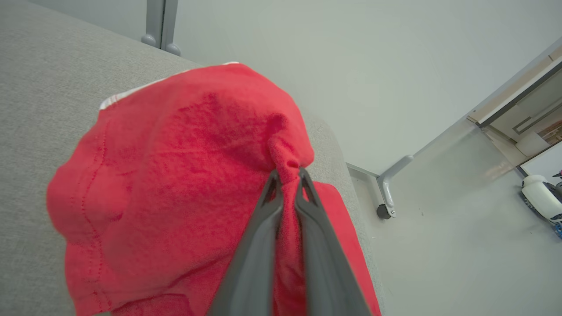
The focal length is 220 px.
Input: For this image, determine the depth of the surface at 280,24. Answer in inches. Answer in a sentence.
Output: The z-distance from the camera to the surface at 280,24 is 22.8in.
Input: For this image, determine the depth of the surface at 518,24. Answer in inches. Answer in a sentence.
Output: The z-distance from the camera to the surface at 518,24 is 21.4in.
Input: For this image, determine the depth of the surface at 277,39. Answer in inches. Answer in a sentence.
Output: The z-distance from the camera to the surface at 277,39 is 23.9in.
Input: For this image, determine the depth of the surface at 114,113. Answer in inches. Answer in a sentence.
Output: The z-distance from the camera to the surface at 114,113 is 5.7in.
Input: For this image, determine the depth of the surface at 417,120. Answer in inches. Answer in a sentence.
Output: The z-distance from the camera to the surface at 417,120 is 31.1in.
